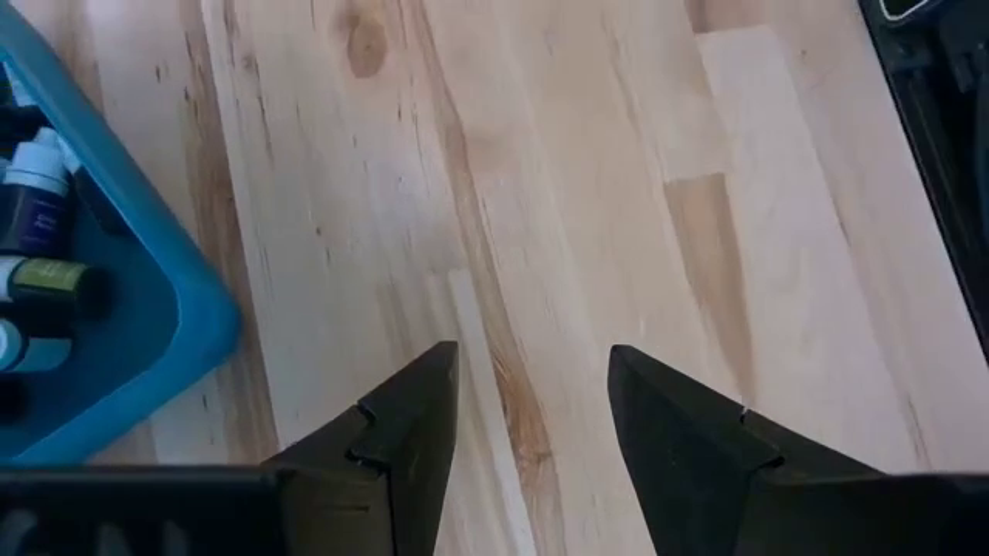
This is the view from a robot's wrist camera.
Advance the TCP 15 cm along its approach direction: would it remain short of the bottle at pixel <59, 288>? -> no
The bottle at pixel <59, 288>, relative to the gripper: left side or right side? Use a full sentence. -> For alignment with the bottle at pixel <59, 288>, the direction of travel is left.
